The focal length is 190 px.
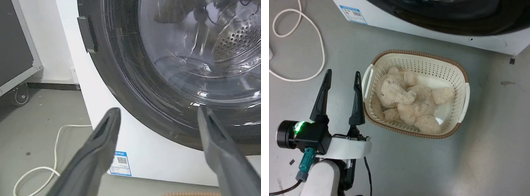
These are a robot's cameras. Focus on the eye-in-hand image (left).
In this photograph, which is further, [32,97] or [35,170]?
[32,97]

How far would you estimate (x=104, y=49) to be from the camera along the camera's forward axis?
36.0 cm

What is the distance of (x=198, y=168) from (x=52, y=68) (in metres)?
0.973

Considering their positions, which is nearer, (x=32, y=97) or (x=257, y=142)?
(x=257, y=142)

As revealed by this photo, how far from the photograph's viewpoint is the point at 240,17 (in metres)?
0.315

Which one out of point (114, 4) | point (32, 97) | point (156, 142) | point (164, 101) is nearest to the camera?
point (114, 4)

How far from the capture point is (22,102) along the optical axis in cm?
113.8

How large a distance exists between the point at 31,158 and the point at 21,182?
0.338 feet

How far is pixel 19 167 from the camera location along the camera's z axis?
2.478 ft

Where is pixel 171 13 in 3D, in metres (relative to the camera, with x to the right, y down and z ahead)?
(0.072, -0.151, 0.342)

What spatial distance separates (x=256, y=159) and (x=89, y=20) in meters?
0.462

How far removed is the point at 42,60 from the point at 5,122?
36.3cm

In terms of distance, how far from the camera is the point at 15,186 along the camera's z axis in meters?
0.679

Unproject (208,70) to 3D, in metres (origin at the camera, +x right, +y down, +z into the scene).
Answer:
(0.160, -0.056, 0.380)

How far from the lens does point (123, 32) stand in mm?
352

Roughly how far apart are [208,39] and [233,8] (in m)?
0.067

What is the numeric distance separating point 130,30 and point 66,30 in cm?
12.5

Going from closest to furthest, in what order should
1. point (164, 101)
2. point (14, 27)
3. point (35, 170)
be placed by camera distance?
point (164, 101) → point (35, 170) → point (14, 27)

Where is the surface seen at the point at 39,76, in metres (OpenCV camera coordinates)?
(-0.519, -0.122, 1.224)

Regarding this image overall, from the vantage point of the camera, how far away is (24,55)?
41.74 inches

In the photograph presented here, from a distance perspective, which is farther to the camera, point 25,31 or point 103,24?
point 25,31

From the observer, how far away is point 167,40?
369 millimetres

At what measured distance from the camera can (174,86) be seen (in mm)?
401
